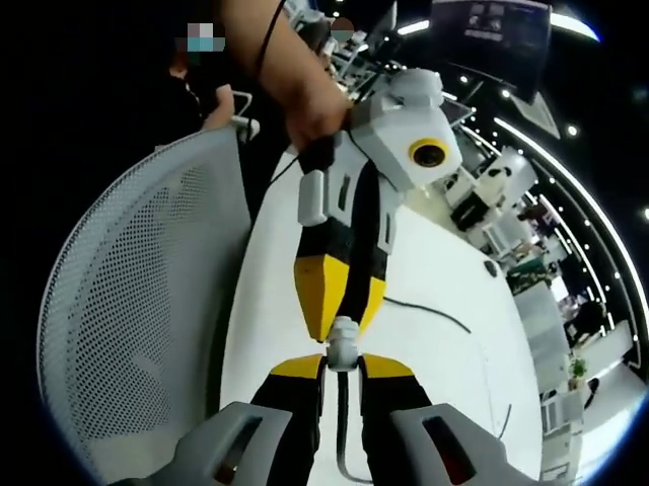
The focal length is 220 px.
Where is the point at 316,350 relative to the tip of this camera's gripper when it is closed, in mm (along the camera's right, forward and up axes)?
(-26, 135, -70)

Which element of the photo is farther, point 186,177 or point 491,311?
point 491,311

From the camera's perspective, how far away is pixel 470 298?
550 millimetres

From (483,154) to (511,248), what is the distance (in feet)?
12.21

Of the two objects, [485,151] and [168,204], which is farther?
[485,151]

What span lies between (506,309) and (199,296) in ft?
3.43

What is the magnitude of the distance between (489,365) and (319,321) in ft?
1.95

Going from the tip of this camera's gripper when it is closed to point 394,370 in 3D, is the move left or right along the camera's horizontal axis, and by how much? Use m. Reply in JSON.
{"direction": "right", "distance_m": 0.023}

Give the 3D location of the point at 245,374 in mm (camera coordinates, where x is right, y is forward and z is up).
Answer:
(-100, 200, -140)

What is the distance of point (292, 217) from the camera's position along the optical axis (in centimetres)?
39.1

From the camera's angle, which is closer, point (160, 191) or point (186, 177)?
point (160, 191)

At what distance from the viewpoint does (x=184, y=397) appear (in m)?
0.15

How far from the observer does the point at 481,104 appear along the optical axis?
344.1cm

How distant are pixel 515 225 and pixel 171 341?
11.002ft

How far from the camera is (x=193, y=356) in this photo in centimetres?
18.4

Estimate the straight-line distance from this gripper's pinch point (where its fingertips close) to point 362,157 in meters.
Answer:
0.13

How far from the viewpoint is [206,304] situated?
0.23 meters

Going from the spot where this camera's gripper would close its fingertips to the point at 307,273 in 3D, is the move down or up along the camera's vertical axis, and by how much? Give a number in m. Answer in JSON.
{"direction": "up", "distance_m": 0.049}

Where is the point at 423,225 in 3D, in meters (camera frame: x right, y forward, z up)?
(0.297, 0.666, 0.085)

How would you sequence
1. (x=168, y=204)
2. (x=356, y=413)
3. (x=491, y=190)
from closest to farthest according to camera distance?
(x=168, y=204) < (x=356, y=413) < (x=491, y=190)

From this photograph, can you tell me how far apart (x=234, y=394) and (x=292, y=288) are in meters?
0.17

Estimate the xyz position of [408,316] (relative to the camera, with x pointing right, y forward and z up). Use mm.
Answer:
(142, 379, -125)

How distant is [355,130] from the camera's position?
13.1 cm

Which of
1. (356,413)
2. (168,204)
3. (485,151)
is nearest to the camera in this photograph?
(168,204)

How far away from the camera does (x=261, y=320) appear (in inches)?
9.87

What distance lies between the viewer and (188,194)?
0.599 feet

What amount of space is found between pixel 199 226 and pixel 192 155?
82 mm
